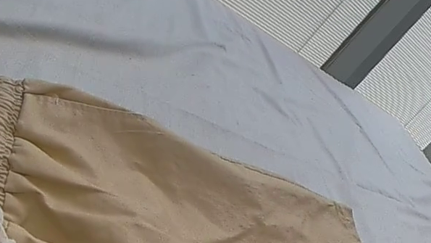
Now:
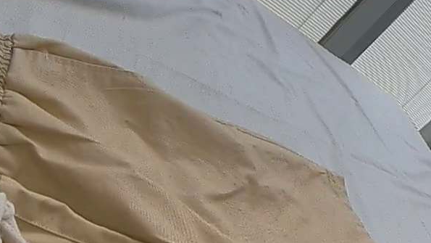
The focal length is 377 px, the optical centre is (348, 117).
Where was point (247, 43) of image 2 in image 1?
[250, 74]
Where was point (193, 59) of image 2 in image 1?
[197, 94]
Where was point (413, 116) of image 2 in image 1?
[417, 136]
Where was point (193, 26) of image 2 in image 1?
[196, 60]
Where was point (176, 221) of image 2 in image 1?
out of view
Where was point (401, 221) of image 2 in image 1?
out of view
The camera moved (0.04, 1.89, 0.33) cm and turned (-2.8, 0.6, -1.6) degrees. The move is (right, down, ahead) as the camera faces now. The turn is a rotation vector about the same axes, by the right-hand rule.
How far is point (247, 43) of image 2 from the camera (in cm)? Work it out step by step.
Match in image 1: (250, 74)
Lens distortion: small
Without the rotation = (250, 74) rotated by (2.8, -0.6, 1.6) degrees = (247, 52)
Parallax in y = 52 - 43 = 9 px, too small to triangulate
Depth by eye ≈ 72.4 cm
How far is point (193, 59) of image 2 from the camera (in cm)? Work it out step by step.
Match in image 1: (197, 94)
Lens distortion: too large to triangulate
Depth by eye ≈ 49.7 cm
